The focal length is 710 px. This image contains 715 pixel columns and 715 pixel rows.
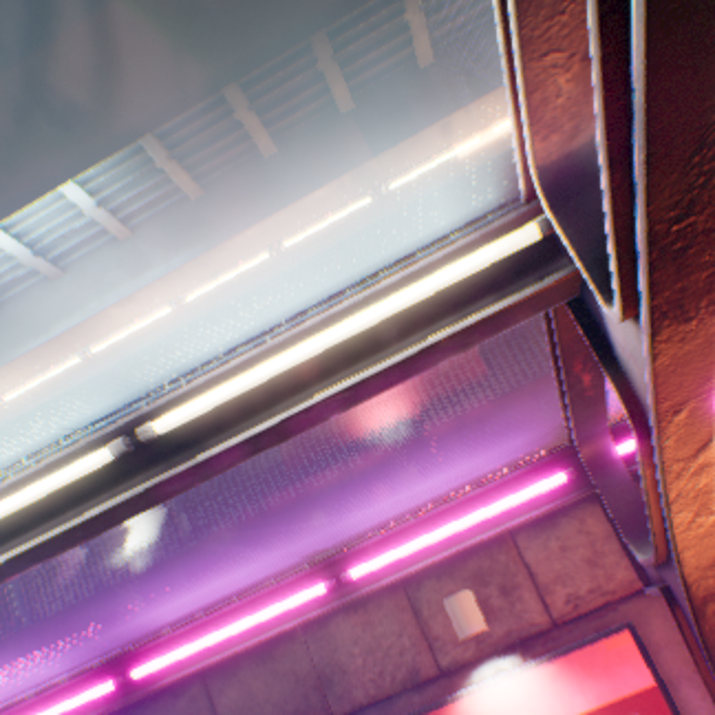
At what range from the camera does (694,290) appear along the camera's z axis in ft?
8.26

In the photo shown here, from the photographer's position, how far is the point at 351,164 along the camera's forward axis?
570 inches

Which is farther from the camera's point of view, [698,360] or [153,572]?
[153,572]

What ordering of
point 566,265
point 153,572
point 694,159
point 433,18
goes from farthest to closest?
point 433,18
point 153,572
point 566,265
point 694,159

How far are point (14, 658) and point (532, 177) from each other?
8.01m

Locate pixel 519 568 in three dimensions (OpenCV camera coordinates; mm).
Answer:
(1606, 2117, 6807)

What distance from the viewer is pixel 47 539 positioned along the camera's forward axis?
3624 mm

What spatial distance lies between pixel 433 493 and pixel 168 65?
24.4 feet

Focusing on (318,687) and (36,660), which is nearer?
(318,687)

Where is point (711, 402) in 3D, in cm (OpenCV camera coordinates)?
(155, 22, 311)

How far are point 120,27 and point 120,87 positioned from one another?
937 mm

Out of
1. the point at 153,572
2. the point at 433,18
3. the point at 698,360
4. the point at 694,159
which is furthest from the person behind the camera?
the point at 433,18

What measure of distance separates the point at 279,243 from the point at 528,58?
13.1m

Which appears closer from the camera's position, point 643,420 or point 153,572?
point 643,420

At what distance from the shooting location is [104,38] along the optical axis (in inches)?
393

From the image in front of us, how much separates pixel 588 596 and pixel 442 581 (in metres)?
1.40

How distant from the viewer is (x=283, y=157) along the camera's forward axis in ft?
49.1

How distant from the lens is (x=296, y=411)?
11.4ft

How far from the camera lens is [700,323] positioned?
268 cm

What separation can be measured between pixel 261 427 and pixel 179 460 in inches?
21.9

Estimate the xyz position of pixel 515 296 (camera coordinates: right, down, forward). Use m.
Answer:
(0.74, -0.26, 3.39)

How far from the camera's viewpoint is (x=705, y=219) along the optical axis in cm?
227

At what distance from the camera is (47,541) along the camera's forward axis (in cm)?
365
